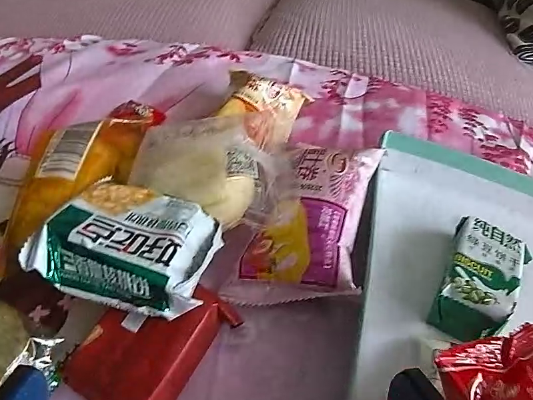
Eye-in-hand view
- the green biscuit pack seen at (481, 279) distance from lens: 17.0 cm.
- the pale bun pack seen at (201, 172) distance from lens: 18.8 cm.
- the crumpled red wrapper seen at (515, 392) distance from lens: 9.2 cm.
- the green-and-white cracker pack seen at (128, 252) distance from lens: 14.9 cm.
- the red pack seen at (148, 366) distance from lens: 15.3 cm.
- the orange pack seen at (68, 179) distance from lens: 18.9 cm.
